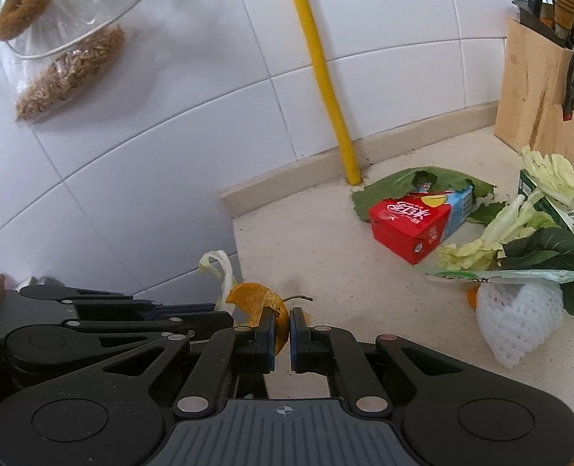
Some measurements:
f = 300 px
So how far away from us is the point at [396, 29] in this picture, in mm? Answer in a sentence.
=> The point at [396, 29] is at a depth of 343 mm.
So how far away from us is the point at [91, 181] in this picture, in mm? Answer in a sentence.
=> The point at [91, 181] is at a depth of 367 mm.
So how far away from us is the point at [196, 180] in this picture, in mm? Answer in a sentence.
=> The point at [196, 180] is at a depth of 416 mm.
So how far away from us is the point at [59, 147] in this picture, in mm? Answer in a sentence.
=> The point at [59, 147] is at a depth of 324 mm.
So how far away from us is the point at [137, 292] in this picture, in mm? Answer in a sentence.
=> The point at [137, 292] is at a depth of 500 mm.
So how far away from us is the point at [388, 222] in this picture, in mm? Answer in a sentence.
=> The point at [388, 222] is at a depth of 290 mm.
